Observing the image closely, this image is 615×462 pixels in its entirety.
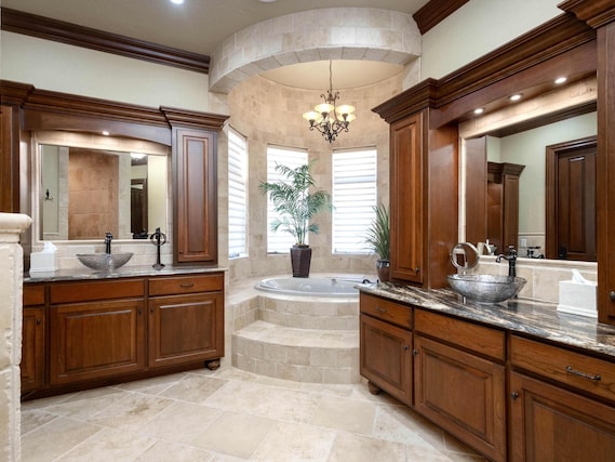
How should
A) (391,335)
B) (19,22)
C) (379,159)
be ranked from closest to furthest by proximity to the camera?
(391,335) < (19,22) < (379,159)

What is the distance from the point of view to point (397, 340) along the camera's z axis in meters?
2.45

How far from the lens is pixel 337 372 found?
3013mm

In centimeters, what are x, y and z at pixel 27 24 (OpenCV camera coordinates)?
(-236, -174, 300)

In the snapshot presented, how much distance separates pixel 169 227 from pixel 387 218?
2461 millimetres

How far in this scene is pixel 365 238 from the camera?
5.46 meters

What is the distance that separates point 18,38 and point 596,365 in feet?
14.7

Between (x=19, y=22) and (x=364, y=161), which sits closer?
(x=19, y=22)

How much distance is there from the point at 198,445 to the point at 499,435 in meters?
1.71

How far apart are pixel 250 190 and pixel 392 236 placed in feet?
9.00

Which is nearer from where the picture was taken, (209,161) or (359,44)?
(359,44)

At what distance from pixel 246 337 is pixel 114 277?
127 centimetres

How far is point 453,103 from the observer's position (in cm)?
258

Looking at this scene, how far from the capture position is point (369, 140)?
5489 millimetres

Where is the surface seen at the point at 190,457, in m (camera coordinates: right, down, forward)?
(-0.68, 1.31, 2.05)

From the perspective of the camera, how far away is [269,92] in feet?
17.7

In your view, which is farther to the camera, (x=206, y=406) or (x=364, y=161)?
(x=364, y=161)

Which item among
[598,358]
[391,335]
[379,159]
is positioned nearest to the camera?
[598,358]

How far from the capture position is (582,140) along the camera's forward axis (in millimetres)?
2012

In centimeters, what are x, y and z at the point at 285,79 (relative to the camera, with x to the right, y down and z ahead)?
(-32, -224, 522)

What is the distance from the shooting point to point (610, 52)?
1.63 m

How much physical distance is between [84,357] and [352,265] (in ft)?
12.4

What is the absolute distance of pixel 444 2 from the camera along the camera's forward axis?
8.66 ft
